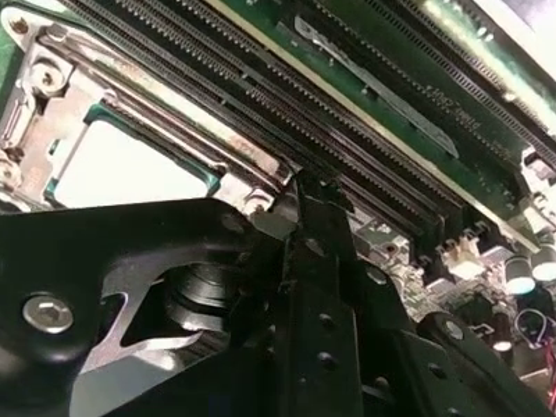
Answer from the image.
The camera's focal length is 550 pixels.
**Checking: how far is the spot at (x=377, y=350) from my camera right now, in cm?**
It's roughly 9.9 cm from the lens.

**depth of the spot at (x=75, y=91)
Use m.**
About 0.148 m.

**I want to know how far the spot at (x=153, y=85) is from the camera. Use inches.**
Maybe 5.9 in.

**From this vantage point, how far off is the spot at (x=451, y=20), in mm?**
Roughly 54 mm.

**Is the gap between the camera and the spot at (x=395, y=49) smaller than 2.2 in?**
No

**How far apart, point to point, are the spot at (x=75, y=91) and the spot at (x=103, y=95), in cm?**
Roughly 0.7 cm.

